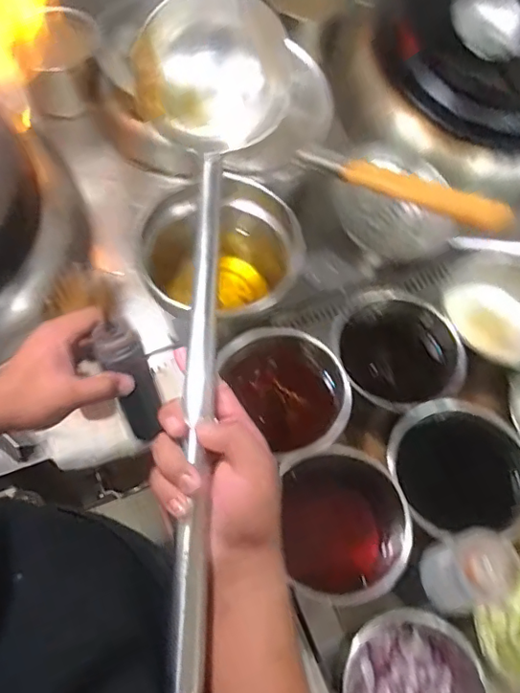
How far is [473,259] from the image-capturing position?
83.9 cm

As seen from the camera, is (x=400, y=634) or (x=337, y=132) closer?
(x=400, y=634)

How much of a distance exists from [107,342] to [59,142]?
78.3cm

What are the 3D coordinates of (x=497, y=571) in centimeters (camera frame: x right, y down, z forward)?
(22.6, 21.6, 52.1)

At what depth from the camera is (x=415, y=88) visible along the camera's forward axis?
1.119 metres

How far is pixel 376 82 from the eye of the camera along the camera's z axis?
3.790 feet

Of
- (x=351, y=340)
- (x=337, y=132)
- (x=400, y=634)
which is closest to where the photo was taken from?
(x=400, y=634)

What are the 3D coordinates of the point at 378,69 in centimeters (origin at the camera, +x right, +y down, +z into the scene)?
(23.7, -55.5, 114.8)

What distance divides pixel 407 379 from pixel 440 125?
594mm

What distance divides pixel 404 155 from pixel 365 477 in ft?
2.361

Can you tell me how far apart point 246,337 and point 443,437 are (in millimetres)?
288

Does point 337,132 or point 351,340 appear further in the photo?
point 337,132

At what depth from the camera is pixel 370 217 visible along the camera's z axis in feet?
3.321

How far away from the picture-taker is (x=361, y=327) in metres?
0.792

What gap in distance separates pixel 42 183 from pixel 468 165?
789mm

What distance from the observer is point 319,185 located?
100.4cm

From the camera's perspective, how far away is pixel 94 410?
76.2cm

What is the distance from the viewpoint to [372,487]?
2.367 ft

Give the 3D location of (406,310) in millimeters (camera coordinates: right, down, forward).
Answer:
(202, -48, 774)

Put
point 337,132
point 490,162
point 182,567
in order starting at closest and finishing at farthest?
point 182,567 < point 337,132 < point 490,162

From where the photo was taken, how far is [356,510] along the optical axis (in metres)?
0.717

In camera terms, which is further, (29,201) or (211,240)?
(29,201)

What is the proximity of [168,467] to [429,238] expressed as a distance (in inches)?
29.68
